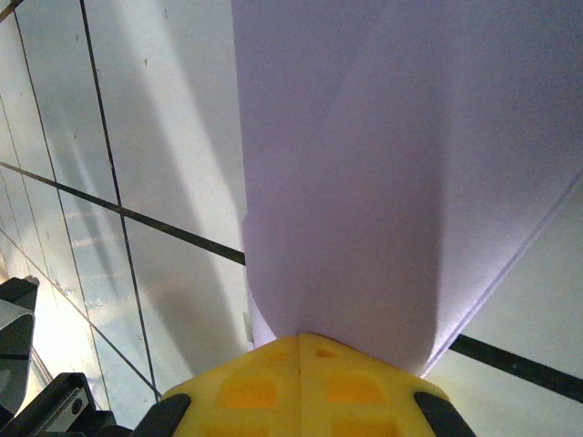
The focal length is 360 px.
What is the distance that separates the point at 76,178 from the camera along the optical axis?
19.4 cm

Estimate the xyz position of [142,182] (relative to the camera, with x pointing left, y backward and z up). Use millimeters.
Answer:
(57, -138, 15)

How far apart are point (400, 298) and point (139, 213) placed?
4.55 inches

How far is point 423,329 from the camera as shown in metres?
0.07

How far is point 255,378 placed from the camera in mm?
70

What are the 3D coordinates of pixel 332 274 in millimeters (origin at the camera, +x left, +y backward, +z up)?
(-9, -80, -11)

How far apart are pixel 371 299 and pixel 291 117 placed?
0.136 feet

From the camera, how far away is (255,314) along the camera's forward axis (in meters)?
0.10

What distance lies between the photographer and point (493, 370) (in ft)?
0.20

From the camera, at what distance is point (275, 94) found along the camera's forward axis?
0.255ft

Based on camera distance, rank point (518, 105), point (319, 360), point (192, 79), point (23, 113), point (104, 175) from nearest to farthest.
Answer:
1. point (518, 105)
2. point (319, 360)
3. point (192, 79)
4. point (104, 175)
5. point (23, 113)

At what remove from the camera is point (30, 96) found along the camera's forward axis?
0.712 ft

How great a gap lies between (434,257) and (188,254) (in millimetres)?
89

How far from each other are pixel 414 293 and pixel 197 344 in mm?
101

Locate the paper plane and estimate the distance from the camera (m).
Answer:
(383,182), 0.065 m

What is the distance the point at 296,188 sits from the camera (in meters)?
0.08

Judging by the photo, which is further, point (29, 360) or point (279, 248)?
point (29, 360)

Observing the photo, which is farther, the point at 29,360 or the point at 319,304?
the point at 29,360
